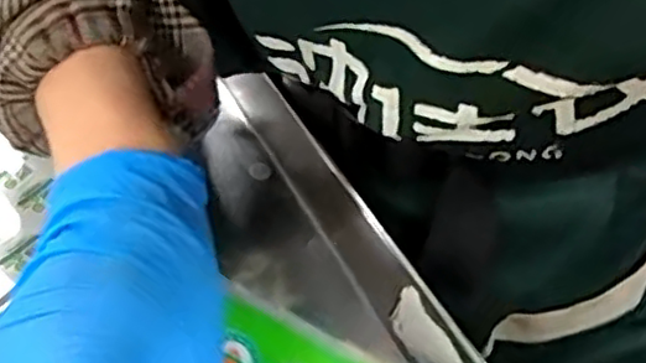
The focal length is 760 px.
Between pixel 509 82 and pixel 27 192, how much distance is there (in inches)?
8.85

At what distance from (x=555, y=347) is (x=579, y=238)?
0.070 meters

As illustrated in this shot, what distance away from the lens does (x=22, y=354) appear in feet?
0.650

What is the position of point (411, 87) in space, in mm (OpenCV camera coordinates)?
(29, -32, 270)

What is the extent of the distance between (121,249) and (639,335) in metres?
0.289

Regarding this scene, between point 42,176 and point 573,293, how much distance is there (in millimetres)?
259

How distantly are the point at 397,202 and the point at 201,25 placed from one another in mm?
119

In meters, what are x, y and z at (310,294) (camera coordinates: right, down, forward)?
(-0.009, 0.061, 0.422)

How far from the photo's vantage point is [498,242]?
35.8 centimetres

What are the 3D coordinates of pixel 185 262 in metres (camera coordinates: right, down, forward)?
(-0.043, 0.025, 0.232)

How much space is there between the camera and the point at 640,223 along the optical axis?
1.272ft

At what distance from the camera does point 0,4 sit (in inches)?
10.93

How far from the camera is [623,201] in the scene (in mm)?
377

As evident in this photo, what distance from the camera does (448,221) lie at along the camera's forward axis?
13.37 inches

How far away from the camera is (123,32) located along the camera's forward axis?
28.1 cm

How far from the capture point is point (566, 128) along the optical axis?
0.983ft

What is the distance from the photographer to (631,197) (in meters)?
0.378
